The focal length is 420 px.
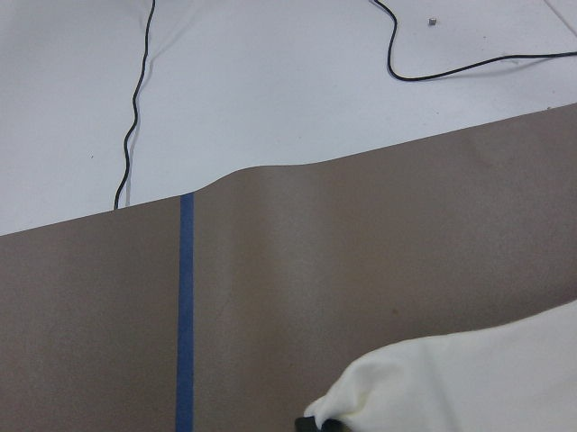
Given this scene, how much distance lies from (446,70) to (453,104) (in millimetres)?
56

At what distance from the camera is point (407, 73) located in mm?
484

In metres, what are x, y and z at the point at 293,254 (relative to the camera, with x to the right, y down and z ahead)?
(0.003, 0.022, 0.263)

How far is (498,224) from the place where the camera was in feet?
0.810

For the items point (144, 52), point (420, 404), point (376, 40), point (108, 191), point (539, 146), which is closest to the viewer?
point (420, 404)

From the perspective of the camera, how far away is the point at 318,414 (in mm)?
185

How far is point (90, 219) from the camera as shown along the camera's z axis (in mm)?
312

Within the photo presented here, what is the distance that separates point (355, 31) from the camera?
54.5cm

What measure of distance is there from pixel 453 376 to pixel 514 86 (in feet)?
1.185

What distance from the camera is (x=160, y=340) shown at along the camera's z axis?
24.9 cm

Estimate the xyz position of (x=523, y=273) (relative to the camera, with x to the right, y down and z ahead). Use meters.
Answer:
(0.128, 0.030, 0.228)

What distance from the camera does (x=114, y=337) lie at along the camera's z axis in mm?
257

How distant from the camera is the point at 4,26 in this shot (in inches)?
29.11

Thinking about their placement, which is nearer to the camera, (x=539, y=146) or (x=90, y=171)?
(x=539, y=146)

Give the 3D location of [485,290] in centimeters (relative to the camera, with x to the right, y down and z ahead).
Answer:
(10.7, 3.9, 22.8)

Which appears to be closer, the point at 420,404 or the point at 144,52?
the point at 420,404

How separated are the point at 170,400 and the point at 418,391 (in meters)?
0.131

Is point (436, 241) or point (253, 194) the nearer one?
point (436, 241)

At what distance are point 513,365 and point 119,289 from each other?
0.760ft

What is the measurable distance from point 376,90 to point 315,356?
0.346m

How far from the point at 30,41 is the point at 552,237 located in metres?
0.799

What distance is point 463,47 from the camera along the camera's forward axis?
49.0 cm

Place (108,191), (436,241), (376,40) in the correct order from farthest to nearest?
1. (376,40)
2. (108,191)
3. (436,241)
